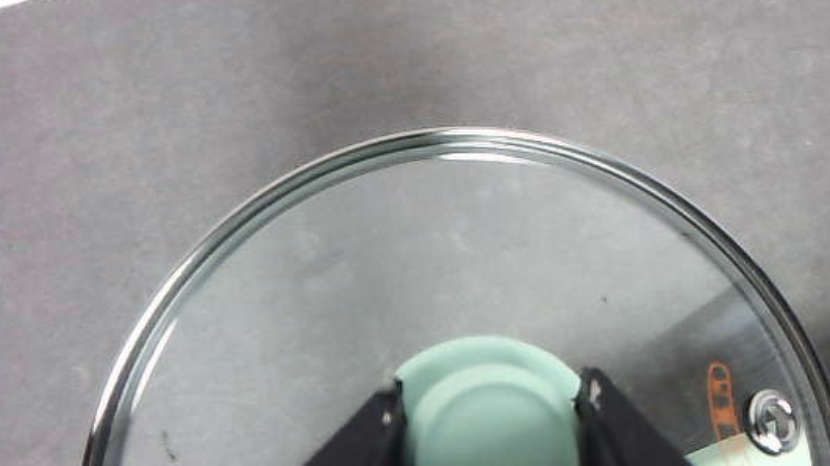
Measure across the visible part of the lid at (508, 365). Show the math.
Physical size ≈ 14.8 cm
Endpoints: (114, 365), (818, 365)
Apparent size = 818 - 114 = 704 px
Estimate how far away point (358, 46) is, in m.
0.43
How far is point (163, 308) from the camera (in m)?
0.15
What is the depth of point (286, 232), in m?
0.16
